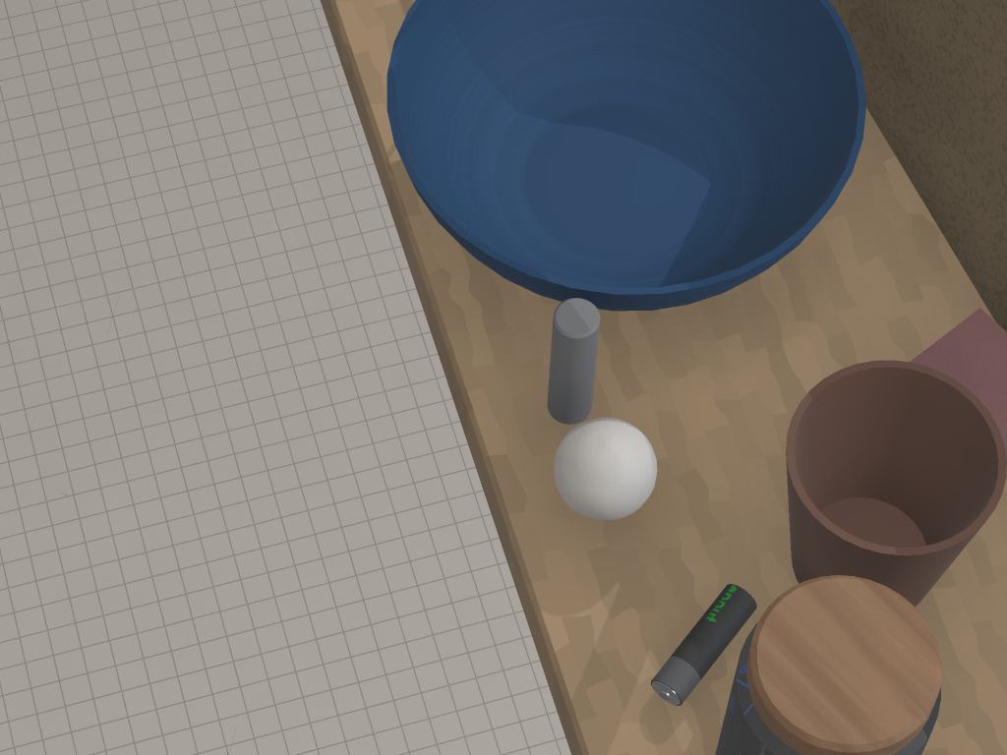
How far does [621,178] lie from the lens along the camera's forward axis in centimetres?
106.3

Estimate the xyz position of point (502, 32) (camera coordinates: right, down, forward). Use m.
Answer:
(-0.001, -0.145, 1.068)

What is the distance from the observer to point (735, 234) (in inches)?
41.04

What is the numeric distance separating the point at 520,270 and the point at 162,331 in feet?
3.008

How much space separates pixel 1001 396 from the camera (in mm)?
968

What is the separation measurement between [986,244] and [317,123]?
99.0 centimetres

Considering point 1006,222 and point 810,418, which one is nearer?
point 810,418

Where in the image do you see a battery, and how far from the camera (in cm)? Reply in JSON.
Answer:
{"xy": [703, 645], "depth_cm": 94.8}

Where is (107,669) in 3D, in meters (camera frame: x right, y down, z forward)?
(-0.267, 0.197, 1.714)

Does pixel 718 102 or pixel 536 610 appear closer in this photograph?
pixel 536 610

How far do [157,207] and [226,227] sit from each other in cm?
5.5

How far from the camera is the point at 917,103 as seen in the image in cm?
103.6

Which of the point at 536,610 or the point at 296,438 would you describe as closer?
the point at 536,610

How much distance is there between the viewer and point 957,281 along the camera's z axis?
1.045 meters

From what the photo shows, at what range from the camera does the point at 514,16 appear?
1.069 metres

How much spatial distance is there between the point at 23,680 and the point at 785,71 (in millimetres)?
854

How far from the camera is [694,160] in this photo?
42.05 inches

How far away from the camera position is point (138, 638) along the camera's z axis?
1726mm

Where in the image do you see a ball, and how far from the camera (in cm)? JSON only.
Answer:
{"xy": [605, 469], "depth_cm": 95.7}
